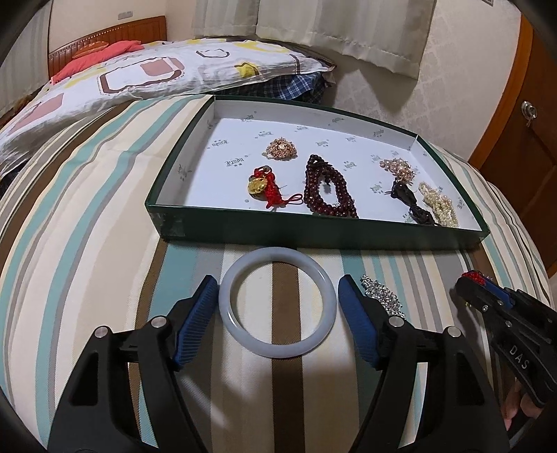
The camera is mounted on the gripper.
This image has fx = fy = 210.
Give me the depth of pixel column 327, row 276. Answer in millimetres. roughly 134 mm
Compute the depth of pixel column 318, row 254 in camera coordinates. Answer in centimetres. roughly 15.0 cm
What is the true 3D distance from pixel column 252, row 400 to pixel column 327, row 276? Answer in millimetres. roughly 89 mm
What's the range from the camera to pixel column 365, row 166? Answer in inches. roughly 9.4 in
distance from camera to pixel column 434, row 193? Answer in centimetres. roughly 20.8 cm
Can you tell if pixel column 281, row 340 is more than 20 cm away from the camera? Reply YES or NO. NO
